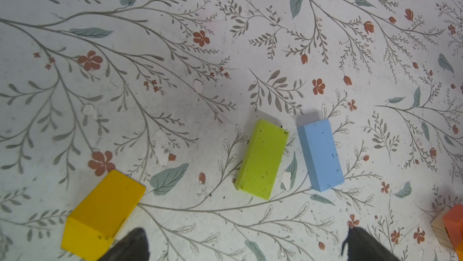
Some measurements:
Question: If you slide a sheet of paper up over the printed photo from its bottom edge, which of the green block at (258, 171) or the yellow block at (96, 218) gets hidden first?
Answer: the yellow block

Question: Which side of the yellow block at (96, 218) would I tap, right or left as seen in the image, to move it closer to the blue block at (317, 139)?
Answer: left

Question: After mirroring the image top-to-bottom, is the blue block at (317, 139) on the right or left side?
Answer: right

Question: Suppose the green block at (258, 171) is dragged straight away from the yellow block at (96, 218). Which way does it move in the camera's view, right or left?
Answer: right

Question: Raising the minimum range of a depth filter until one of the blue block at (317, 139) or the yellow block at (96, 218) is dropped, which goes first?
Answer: the yellow block

